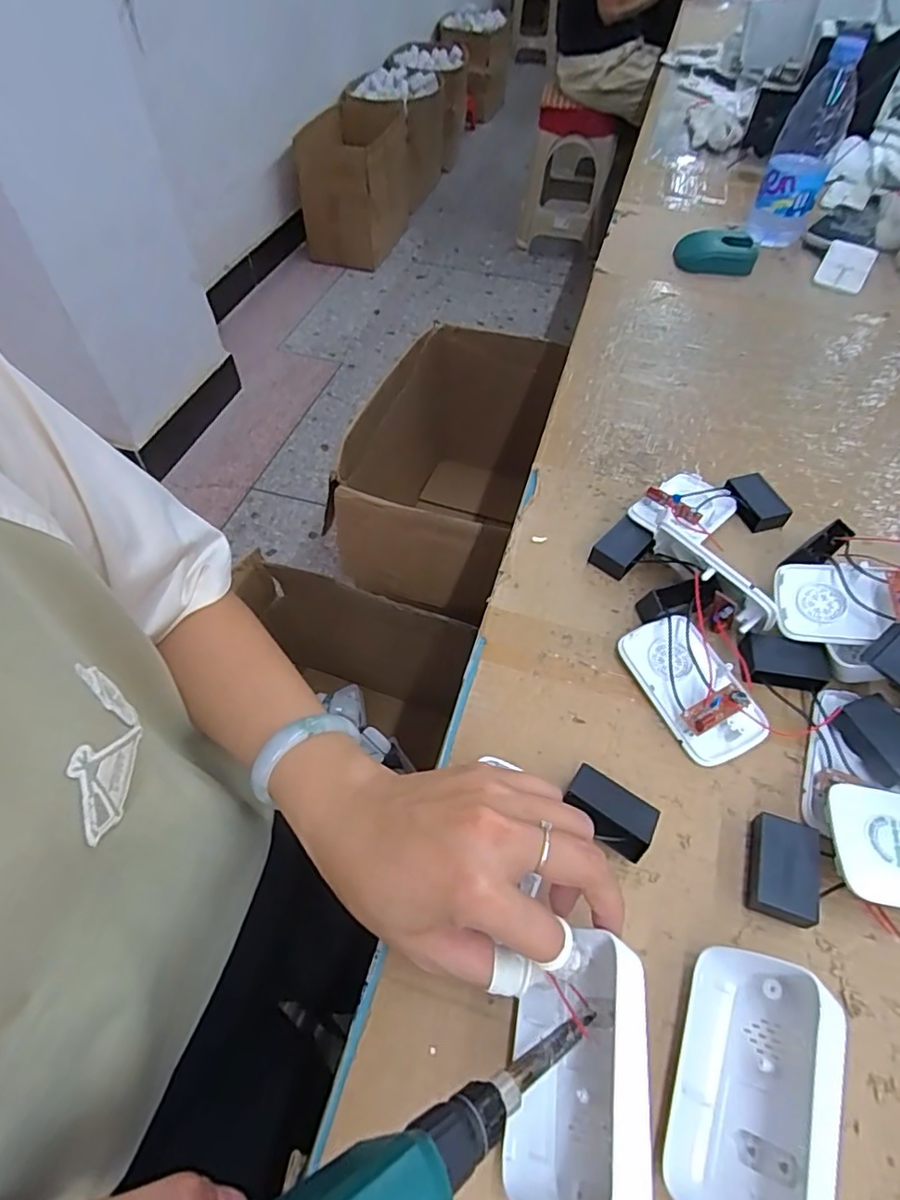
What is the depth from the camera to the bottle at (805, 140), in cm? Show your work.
Edges: (857, 32), (762, 246)
Real span across the line of sight ~ 29.6 cm
Apparent span = sqrt((857 - 762)**2 + (246 - 32)**2) = 234 px
Focal length ~ 580 px
Depth = focal length * real span / apparent span = 580 * 29.6 / 234 = 73.4 cm
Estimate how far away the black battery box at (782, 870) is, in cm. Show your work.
Edges: (782, 818), (782, 922)
Real span across the line of sight ~ 5.5 cm
Apparent span = 922 - 818 = 104 px
Depth = focal length * real span / apparent span = 580 * 5.5 / 104 = 30.7 cm
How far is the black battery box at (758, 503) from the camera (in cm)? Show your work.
Edges: (732, 477), (779, 529)
Real span across the line of sight ~ 5.6 cm
Apparent span = sqrt((779 - 732)**2 + (529 - 477)**2) = 70 px
Depth = focal length * real span / apparent span = 580 * 5.6 / 70 = 46.4 cm
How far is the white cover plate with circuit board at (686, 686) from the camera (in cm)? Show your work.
Edges: (647, 623), (740, 756)
Real span across the line of sight ~ 10.4 cm
Apparent span = sqrt((740 - 647)**2 + (756 - 623)**2) = 162 px
Depth = focal length * real span / apparent span = 580 * 10.4 / 162 = 37.2 cm
